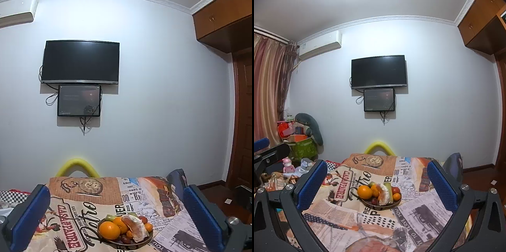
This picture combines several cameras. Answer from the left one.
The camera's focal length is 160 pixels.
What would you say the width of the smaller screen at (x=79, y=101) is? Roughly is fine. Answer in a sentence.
I'd say 0.4 m.
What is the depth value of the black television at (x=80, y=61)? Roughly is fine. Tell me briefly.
Approximately 1.3 m.
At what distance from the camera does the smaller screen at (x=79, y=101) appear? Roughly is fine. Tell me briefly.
Looks like 1.4 m.
